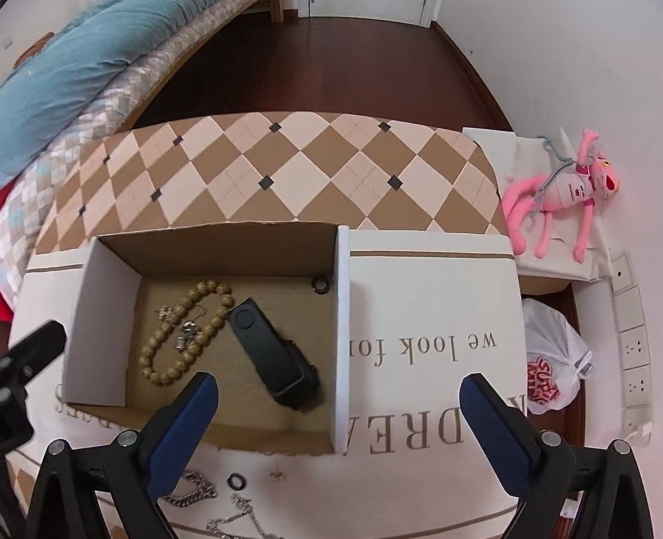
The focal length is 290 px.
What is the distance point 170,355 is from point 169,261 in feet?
0.236

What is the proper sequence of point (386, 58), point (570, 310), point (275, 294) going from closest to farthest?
point (275, 294), point (570, 310), point (386, 58)

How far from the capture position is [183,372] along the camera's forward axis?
190 millimetres

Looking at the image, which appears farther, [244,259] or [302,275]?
[302,275]

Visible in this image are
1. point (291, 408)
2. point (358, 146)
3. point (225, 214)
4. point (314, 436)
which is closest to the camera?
point (314, 436)

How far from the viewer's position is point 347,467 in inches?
6.64

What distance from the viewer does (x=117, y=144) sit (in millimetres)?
302

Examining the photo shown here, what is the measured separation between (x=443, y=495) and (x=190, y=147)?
0.413m

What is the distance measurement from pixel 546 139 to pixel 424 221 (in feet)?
2.435

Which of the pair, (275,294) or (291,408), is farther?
(275,294)

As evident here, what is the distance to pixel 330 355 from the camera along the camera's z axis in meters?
0.200

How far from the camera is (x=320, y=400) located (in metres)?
0.186

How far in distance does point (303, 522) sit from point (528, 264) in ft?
1.929

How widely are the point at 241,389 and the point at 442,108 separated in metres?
1.261

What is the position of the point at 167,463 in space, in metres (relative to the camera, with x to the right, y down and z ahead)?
(-0.048, 0.054, 0.060)

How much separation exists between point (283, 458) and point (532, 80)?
1.205 meters

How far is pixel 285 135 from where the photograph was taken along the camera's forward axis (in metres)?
0.292

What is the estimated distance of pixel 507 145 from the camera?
633mm

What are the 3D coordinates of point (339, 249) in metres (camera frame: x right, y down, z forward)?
(0.004, -0.011, 0.156)

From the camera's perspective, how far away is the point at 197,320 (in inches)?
8.16

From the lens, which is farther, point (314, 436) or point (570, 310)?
point (570, 310)

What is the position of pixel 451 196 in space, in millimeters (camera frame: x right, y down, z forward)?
(116, -73, 263)

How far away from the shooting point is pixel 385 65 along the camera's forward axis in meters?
1.177
